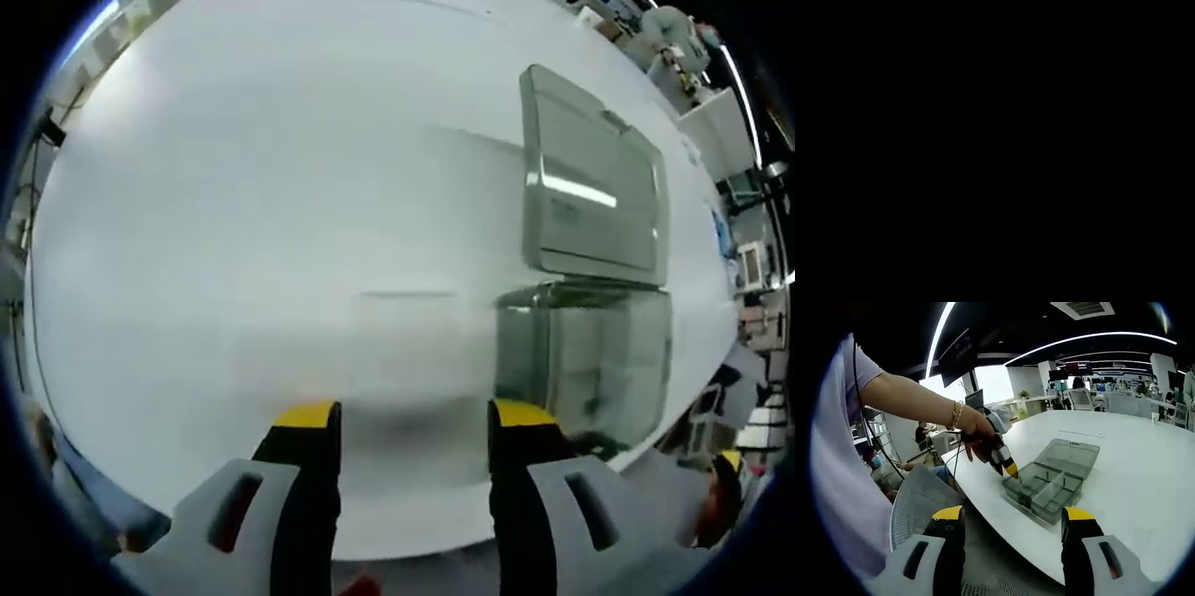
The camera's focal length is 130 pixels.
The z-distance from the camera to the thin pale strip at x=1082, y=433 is 0.60 m.
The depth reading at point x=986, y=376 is 4.70 m.
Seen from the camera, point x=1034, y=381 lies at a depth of 5.83 m.
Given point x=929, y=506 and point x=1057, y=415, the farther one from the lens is point x=1057, y=415.
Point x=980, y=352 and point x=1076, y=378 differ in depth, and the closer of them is point x=1076, y=378.
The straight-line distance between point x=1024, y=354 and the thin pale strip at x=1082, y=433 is 5.05 m.
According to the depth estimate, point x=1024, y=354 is 3.99 m from the camera.
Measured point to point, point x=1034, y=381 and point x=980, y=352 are 3.29 m apart.
